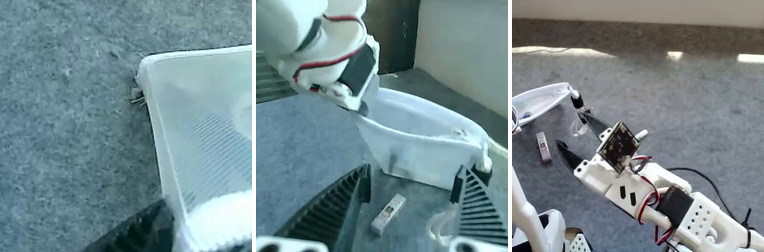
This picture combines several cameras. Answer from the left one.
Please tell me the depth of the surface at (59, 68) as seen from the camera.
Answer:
Approximately 11.9 inches.
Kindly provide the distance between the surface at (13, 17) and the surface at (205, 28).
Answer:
Straight line: 4.5 inches.
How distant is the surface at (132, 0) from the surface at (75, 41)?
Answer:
Roughly 1.6 inches in a straight line.
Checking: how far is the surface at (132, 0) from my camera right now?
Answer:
12.0 inches or so.
